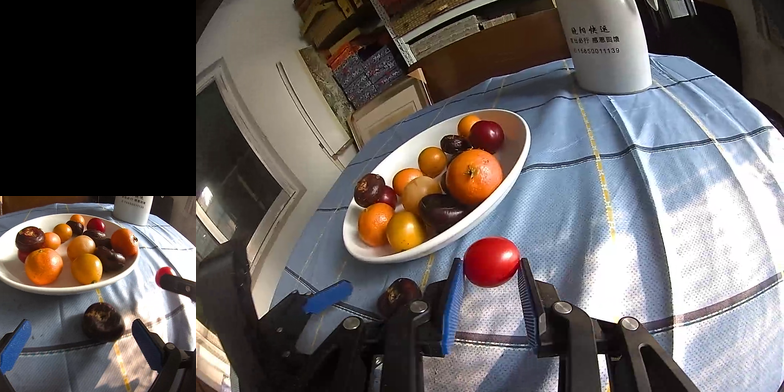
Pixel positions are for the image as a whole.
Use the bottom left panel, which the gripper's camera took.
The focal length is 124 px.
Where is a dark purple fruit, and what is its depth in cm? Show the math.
Location: (103, 322)
Endpoints: (82, 320), (124, 323)
Apparent size = sqrt((124 - 82)^2 + (323 - 320)^2) = 42 px
True size: about 4.1 cm
Depth = focal length * true size / apparent size = 124 * 4.1 / 42 = 12.1 cm
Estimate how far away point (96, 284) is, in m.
0.120
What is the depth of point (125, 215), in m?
0.354
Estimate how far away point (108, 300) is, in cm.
15.4
